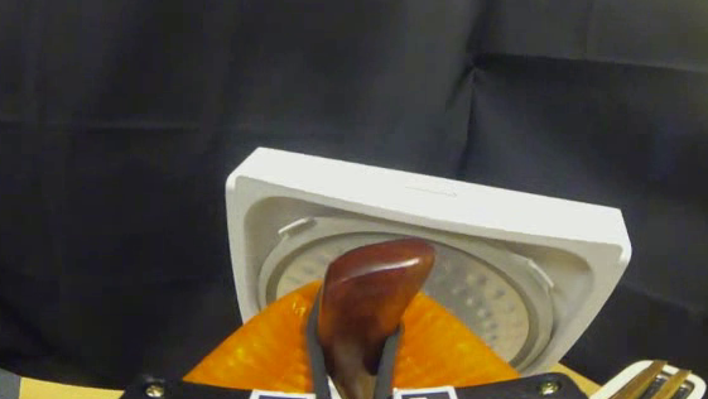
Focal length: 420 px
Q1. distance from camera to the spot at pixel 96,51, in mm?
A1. 575 millimetres.

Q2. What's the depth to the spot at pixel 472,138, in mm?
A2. 697 millimetres.

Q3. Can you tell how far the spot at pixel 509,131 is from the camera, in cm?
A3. 63.5 centimetres.

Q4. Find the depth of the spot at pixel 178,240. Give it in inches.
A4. 32.9 inches.

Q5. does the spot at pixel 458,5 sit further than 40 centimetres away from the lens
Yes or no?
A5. Yes.

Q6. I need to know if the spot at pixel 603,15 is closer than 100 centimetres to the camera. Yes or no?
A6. Yes.

